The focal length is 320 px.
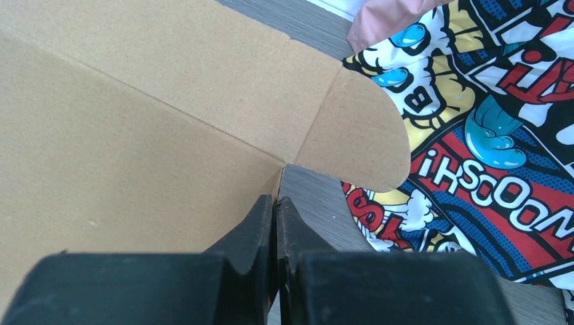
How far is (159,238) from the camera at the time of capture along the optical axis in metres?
0.176

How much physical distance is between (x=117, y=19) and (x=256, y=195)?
0.113 meters

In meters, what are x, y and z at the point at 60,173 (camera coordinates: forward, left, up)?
(0.175, 0.130, -0.006)

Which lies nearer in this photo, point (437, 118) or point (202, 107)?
point (202, 107)

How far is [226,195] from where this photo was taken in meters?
0.165

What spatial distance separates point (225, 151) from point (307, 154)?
0.042 meters

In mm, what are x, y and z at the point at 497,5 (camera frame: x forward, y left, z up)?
(258, -170, 127)

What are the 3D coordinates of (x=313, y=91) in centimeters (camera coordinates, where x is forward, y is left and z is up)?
(15.7, -1.3, 3.5)

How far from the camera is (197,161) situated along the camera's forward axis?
163 mm

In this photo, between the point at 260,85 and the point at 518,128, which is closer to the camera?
the point at 260,85

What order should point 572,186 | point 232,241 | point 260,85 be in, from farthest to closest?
point 572,186
point 260,85
point 232,241

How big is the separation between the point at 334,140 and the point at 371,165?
0.071ft

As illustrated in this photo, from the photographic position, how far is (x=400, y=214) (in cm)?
34.8

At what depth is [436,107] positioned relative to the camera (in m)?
0.361

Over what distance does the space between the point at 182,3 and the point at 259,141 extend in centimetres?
7.9

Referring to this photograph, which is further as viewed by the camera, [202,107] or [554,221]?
[554,221]

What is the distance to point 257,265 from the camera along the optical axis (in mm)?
71

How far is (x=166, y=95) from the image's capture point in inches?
6.28

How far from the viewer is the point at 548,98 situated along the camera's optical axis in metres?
0.285

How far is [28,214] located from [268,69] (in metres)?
0.170

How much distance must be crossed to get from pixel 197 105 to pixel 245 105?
2.5 cm

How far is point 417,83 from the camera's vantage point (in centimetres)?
36.0

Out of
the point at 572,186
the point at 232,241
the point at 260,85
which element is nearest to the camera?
the point at 232,241
